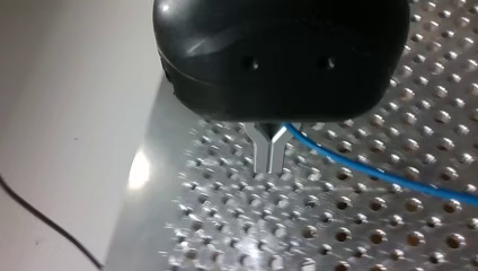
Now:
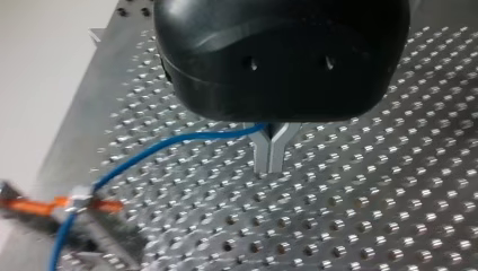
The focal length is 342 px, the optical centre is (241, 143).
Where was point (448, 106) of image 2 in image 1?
out of view
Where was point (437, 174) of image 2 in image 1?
out of view
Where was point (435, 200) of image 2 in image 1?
out of view
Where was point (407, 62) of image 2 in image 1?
out of view
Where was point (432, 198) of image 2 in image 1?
out of view
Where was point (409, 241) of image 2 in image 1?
out of view
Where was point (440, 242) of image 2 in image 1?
out of view
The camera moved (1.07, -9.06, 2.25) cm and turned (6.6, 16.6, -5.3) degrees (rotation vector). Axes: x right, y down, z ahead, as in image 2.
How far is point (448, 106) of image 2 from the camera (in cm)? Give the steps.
In image 1: out of view, so can't triangulate
Depth ≈ 31.7 cm
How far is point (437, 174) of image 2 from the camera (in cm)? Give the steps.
In image 1: out of view, so can't triangulate
Depth ≈ 28.0 cm
